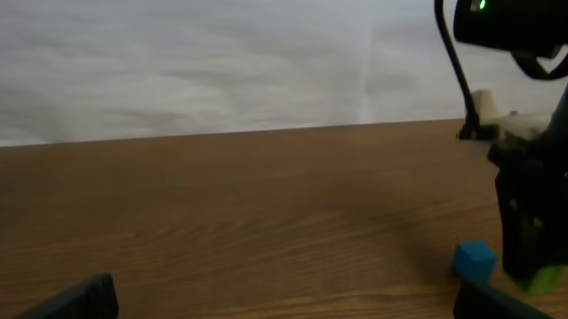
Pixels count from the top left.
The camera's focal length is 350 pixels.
<question>Quick one: depth of the point at [474, 158]? Tell me briefly.</question>
<answer>565 millimeters, roughly.</answer>
<question>From where this photo was taken, how far away is the point at [511, 205]? Tell me briefly.</question>
<answer>Somewhere near 249 millimeters.</answer>
<question>What's the camera's distance to the point at [12, 8]? Tell me briefly.</question>
<answer>Roughly 512 millimeters.</answer>
<question>Could you tell me how far apart the point at [400, 90] and the point at [49, 36] really are? Tell me briefly.</question>
<answer>~600 millimeters</answer>
